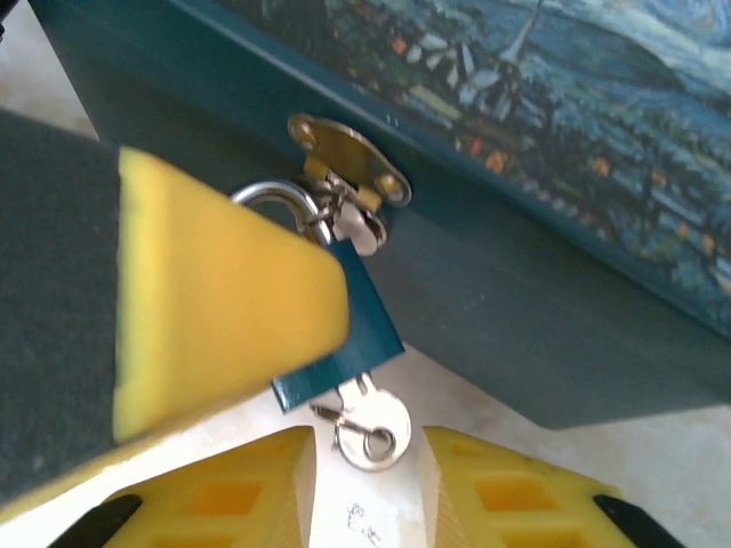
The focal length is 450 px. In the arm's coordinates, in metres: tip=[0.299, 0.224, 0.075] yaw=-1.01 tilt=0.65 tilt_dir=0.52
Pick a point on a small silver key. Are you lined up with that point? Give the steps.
Small silver key: at (371, 421)
Spot straight below the gripper: (368, 448)
Gap right in the picture ≈ 0.001 m
Gap up in the picture ≈ 0.007 m
Picture right, in the arm's axes = (cos(yaw), sin(yaw)) = (cos(-1.01), sin(-1.01)) = (0.532, -0.847)
Picture up, in the arm's axes = (-sin(yaw), cos(yaw)) = (0.847, 0.532)
Move = gap right · picture right + gap up · picture up = 0.001 · (0.532, -0.847) + 0.007 · (0.847, 0.532) = (0.006, 0.003) m
Target = tip + move = (0.299, 0.224) + (0.006, 0.003) = (0.305, 0.227) m
Length of the move = √(0.006² + 0.003²) = 0.007 m
Lined up (within 0.02 m)? 0.007 < 0.02, so yes
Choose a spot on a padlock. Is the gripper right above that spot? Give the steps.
Padlock: at (374, 343)
Spot straight below the gripper: (368, 448)
Gap right in the picture ≈ 0.001 m
Gap up in the picture ≈ 0.021 m
Picture right, in the arm's axes = (cos(yaw), sin(yaw)) = (cos(-1.01), sin(-1.01)) = (0.532, -0.847)
Picture up, in the arm's axes = (-sin(yaw), cos(yaw)) = (0.847, 0.532)
Move = gap right · picture right + gap up · picture up = 0.001 · (0.532, -0.847) + 0.021 · (0.847, 0.532) = (0.018, 0.010) m
Target = tip + move = (0.299, 0.224) + (0.018, 0.010) = (0.317, 0.234) m
Length of the move = √(0.018² + 0.010²) = 0.021 m
Lined up (within 0.02 m)? 0.021 ≥ 0.02, so no
